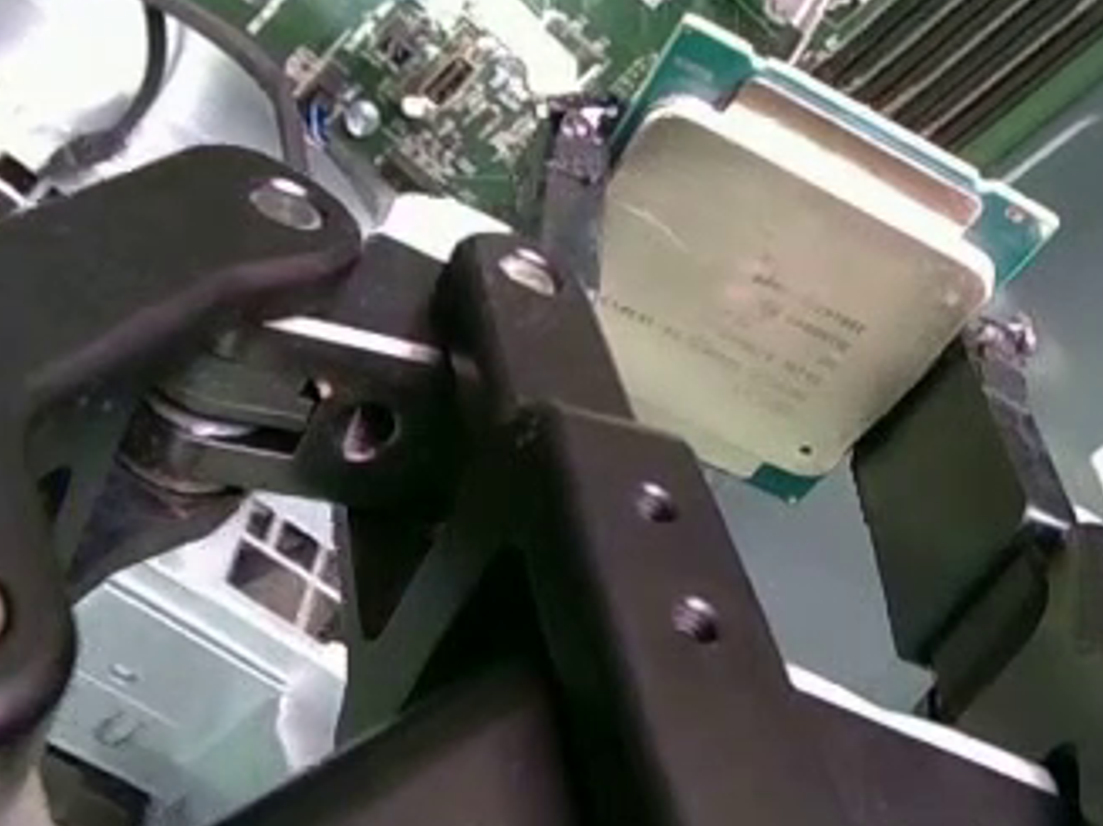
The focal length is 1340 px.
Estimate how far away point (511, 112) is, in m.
0.307
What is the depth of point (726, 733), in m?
0.072
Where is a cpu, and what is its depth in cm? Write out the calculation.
Pixel: (780, 321)
Edges: (607, 181), (929, 365)
Span in the image = √((929 − 607)² + (365 − 181)²) = 371 px
Real span ≈ 4.2 cm
Depth = focal length × real span / span in the image = 1340 × 4.2 / 371 = 15.2 cm
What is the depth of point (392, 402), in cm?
10.8
